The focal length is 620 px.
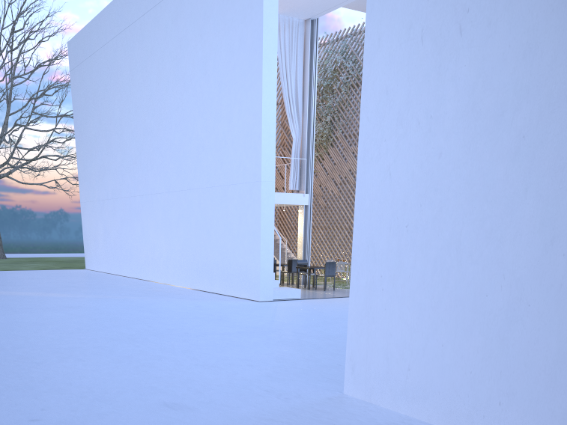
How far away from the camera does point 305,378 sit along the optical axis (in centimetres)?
360

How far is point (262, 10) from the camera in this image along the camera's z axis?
797 centimetres

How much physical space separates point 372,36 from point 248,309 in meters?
4.27

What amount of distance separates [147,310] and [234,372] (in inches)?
132

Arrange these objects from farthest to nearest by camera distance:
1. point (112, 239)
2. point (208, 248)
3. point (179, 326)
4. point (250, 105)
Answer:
point (112, 239) > point (208, 248) > point (250, 105) > point (179, 326)

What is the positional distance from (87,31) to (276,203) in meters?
5.49

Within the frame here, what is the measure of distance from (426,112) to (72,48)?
490 inches

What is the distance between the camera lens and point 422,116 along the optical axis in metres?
2.95

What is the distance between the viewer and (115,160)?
12.2m

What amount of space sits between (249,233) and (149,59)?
3.89 metres

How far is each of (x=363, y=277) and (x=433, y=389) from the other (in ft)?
2.30

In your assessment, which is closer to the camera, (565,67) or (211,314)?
(565,67)

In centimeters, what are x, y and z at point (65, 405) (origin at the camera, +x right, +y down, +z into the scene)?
(-108, 89, 291)

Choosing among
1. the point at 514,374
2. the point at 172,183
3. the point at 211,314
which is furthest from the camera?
the point at 172,183

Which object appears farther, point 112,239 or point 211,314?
point 112,239

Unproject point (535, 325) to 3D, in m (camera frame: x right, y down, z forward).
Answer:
(0.94, 0.40, 2.35)

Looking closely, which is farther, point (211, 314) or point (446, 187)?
point (211, 314)

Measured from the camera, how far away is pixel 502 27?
8.70ft

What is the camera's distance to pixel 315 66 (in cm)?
1069

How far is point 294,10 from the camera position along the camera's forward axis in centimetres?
1027

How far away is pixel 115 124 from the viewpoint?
12137mm

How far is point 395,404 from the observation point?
2.92 m

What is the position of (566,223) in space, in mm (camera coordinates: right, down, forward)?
(978, 46, 2315)
